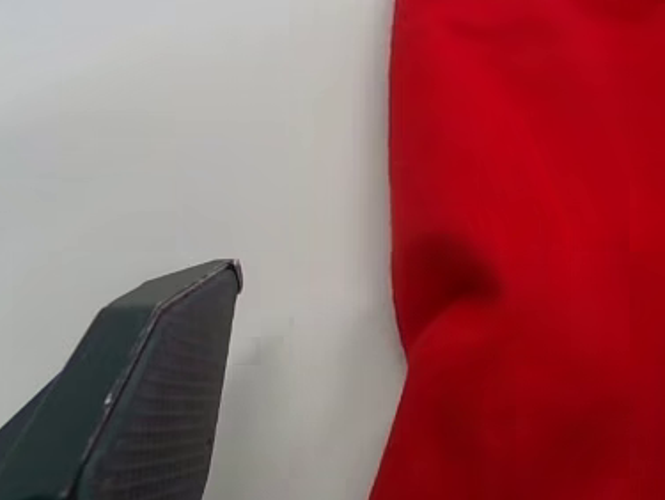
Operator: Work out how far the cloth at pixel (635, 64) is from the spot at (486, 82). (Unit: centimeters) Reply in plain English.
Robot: The estimated distance from the spot at (486, 82) to the cloth at pixel (635, 64) is 3 centimeters.
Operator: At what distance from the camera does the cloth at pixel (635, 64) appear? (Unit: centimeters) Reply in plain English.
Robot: From where the picture was taken, the cloth at pixel (635, 64) is about 12 centimeters away.
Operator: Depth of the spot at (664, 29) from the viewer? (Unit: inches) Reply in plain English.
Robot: The z-distance from the camera to the spot at (664, 29) is 5 inches.
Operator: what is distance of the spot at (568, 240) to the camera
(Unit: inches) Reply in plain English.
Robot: In camera coordinates, the spot at (568, 240) has a depth of 4 inches.
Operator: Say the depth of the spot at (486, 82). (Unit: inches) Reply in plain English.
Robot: Along the camera's viewing axis, the spot at (486, 82) is 5 inches out.
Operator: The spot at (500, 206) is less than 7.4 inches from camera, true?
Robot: Yes.
